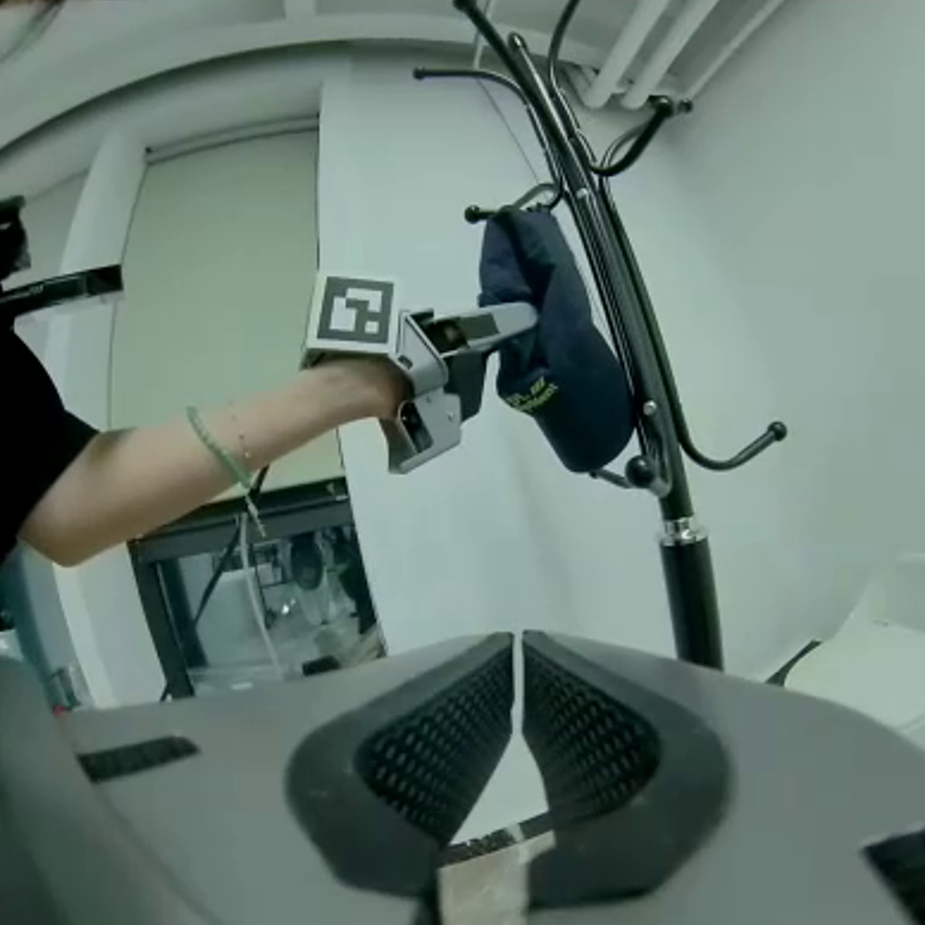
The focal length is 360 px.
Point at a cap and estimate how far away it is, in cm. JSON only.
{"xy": [556, 361], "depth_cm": 32.3}
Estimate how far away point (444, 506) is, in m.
0.846
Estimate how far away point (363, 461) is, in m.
0.800
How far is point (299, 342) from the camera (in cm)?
95.8
